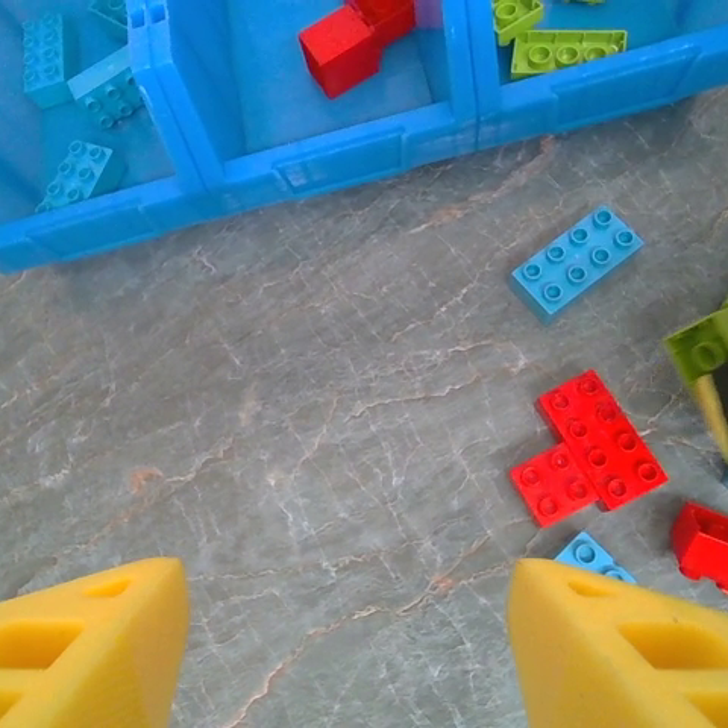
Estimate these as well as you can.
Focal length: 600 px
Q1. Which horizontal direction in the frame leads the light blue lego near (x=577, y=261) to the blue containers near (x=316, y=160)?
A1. Left

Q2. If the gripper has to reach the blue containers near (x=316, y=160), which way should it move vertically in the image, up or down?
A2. Up

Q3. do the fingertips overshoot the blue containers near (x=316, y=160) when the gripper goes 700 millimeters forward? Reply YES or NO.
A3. YES

